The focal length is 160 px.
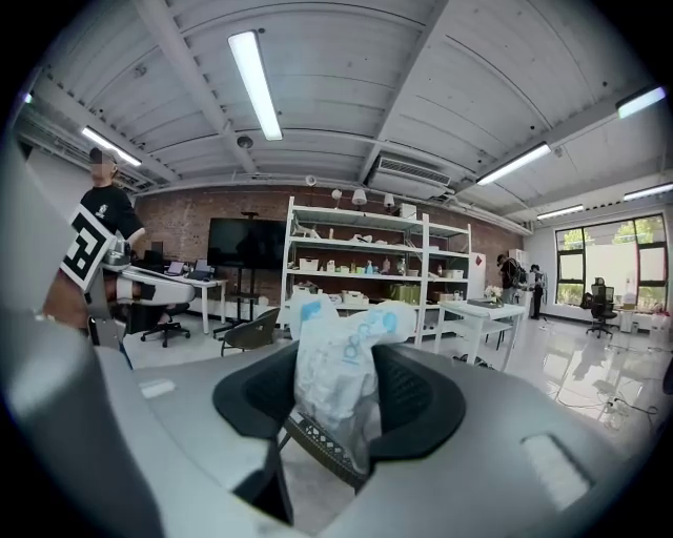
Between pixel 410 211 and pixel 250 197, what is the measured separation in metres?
2.67

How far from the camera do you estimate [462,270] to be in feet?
7.43

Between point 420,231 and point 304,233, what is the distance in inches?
80.22

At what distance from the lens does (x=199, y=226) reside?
2357 mm

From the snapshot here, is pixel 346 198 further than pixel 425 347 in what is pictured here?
Yes

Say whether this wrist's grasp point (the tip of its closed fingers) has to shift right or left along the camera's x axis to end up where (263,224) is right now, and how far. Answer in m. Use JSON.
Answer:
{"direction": "left", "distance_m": 1.056}

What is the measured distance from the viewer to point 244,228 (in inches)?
78.97

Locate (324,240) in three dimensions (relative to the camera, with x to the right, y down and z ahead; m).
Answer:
(-0.194, -0.318, 1.986)

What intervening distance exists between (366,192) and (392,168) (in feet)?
2.28

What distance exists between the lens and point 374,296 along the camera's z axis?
266.5 cm

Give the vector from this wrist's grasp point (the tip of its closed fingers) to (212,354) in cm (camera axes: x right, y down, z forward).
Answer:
(-142.2, 95.9, 125.5)

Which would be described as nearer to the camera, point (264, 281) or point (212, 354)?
point (212, 354)

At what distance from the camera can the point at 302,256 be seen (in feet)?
8.34

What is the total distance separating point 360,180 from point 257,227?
1863mm

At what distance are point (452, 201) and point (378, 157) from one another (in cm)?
169.3

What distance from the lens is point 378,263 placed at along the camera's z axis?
2.67 m

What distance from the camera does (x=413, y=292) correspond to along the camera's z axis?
83.60 inches

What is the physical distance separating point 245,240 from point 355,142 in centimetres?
206.5

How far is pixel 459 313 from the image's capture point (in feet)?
4.06

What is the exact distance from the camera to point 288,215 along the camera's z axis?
6.286 feet

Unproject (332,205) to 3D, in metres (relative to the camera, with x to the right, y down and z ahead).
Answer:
(-0.118, -1.028, 2.624)

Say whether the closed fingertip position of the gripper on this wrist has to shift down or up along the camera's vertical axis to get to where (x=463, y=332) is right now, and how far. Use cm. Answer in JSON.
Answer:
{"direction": "down", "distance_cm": 57.4}

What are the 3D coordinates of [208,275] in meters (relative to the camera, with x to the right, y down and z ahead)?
(-2.093, 0.173, 2.108)

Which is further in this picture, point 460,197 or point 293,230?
point 460,197

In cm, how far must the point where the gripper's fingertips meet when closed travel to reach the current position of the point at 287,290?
247.1

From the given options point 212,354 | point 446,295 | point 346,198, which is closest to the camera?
point 212,354

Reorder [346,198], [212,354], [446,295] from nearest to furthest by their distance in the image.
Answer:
1. [212,354]
2. [446,295]
3. [346,198]
